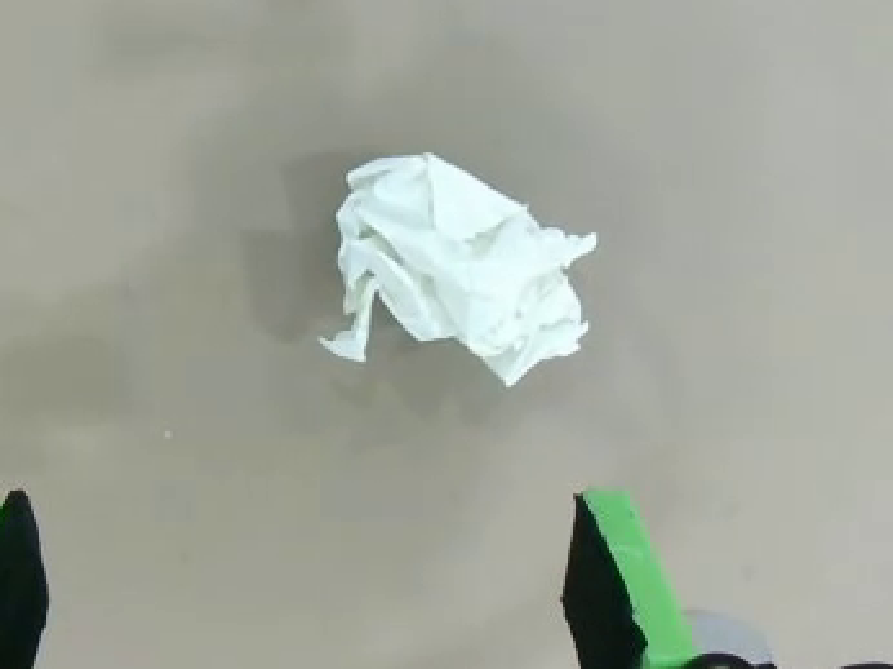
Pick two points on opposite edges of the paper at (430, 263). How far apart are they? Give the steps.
Physical size ≈ 5.4 cm
Opposite edges: (339, 250), (569, 285)
Apparent size = √((569 - 339)² + (285 - 250)²) = 233 px
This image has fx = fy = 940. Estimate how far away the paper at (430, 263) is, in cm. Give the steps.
Depth = focal length · physical size / apparent size = 940 · 5.4 / 233 = 21.8 cm
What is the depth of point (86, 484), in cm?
23.8
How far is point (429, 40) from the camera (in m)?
0.221
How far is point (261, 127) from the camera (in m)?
0.223
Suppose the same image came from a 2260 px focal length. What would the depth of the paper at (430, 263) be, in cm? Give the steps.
Depth = focal length · physical size / apparent size = 2260 · 5.4 / 233 = 52.4 cm
